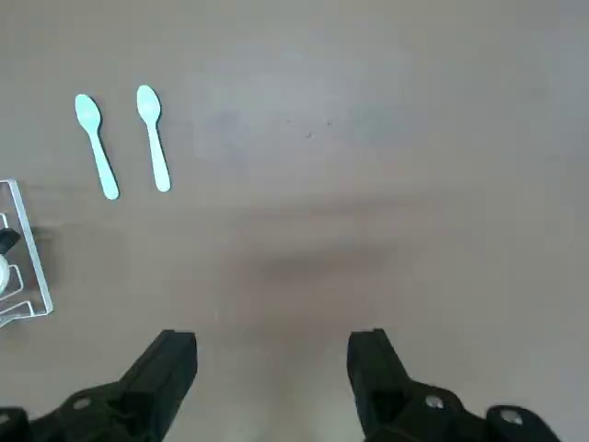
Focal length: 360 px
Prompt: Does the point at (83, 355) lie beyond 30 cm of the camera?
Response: Yep.

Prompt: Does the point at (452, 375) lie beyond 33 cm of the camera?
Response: Yep.

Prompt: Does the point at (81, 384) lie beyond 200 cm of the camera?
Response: Nope.

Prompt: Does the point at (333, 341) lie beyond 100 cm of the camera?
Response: Nope.

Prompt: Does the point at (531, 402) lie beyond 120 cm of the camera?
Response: Nope.

